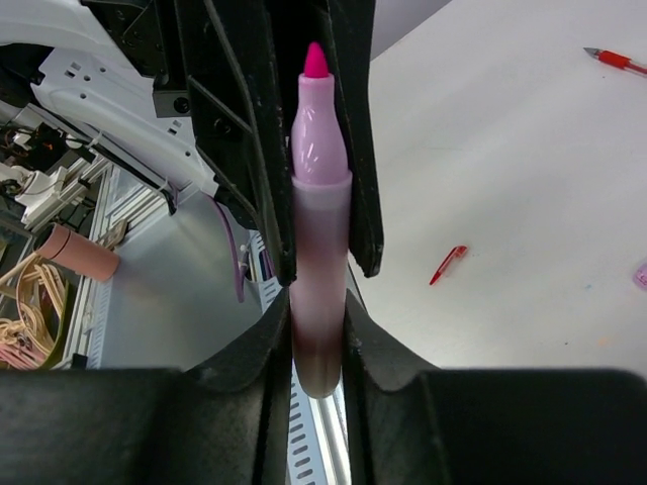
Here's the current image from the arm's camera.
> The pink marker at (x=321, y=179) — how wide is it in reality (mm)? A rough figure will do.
around 13 mm
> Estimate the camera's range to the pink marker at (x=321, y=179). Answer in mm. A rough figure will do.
around 84 mm
